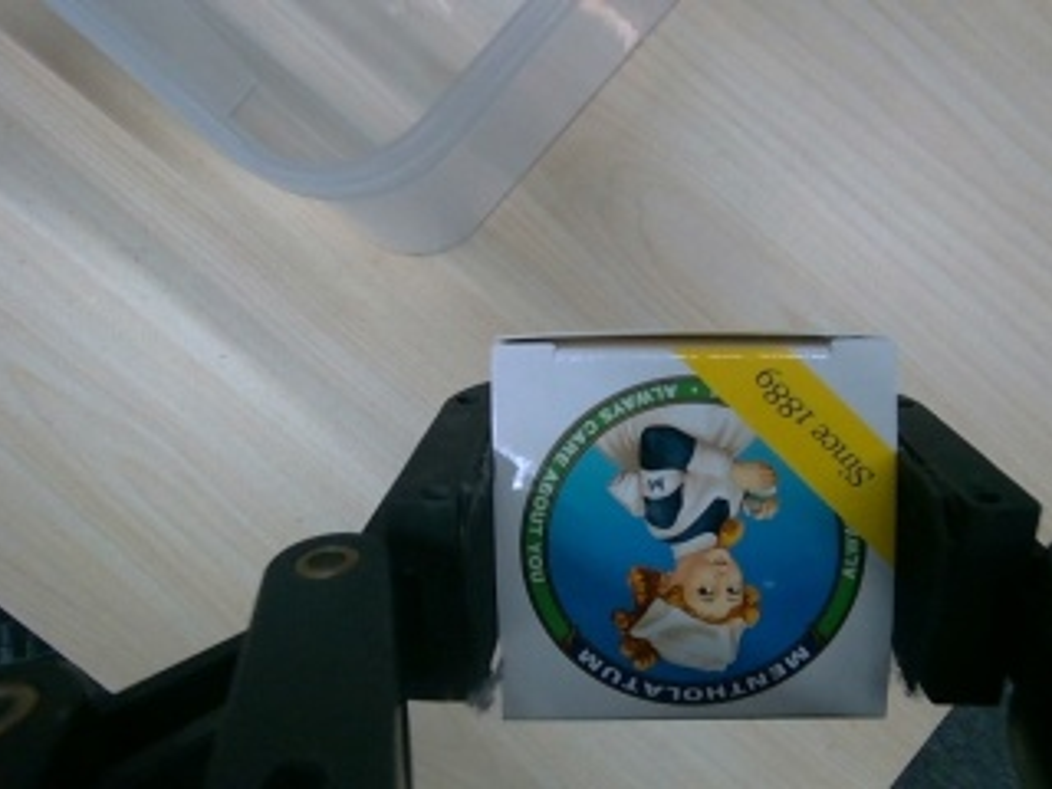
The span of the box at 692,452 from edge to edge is 46 millimetres.
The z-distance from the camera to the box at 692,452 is 81 millimetres.
